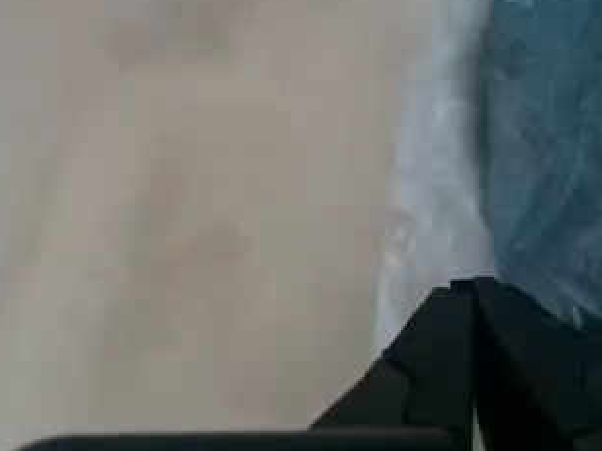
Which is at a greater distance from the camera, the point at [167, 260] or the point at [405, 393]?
The point at [167, 260].
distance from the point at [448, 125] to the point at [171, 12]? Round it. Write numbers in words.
Seven centimetres.
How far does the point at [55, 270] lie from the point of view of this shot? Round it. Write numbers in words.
Fourteen centimetres.
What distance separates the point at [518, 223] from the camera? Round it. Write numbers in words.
Eleven centimetres.
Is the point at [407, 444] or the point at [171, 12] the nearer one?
The point at [407, 444].
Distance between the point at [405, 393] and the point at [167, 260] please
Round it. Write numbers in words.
Eight centimetres.
